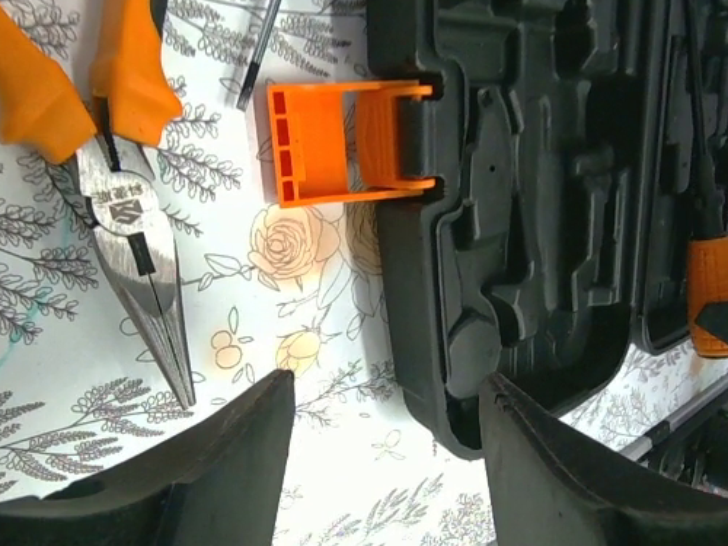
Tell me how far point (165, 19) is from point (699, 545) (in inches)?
5.91

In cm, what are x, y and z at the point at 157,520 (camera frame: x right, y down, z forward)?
(-2.4, 2.8, 6.4)

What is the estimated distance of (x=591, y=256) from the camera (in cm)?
25.8

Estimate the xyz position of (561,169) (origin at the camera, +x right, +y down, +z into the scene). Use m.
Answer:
(0.090, -0.047, 0.256)

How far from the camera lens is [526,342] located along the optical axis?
271 millimetres

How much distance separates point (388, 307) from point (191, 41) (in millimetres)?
108

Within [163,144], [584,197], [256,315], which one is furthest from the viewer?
[584,197]

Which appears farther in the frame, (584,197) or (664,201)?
(664,201)

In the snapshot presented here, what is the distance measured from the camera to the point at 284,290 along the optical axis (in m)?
0.192

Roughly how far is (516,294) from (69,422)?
0.559ft

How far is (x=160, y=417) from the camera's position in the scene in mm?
172

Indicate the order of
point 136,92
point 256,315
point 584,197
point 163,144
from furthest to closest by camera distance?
1. point 584,197
2. point 256,315
3. point 163,144
4. point 136,92

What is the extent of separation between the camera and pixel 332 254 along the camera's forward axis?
20.1cm

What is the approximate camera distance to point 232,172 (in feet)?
0.572

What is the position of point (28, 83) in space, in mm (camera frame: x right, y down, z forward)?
(-70, -39, 124)

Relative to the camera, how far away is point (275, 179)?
0.601ft

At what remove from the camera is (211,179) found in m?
0.171

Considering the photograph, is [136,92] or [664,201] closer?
[136,92]

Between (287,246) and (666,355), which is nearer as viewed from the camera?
(287,246)

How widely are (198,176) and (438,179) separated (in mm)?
73

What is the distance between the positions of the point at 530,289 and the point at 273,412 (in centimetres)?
15.3

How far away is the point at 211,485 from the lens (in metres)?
0.083

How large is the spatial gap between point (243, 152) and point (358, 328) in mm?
77
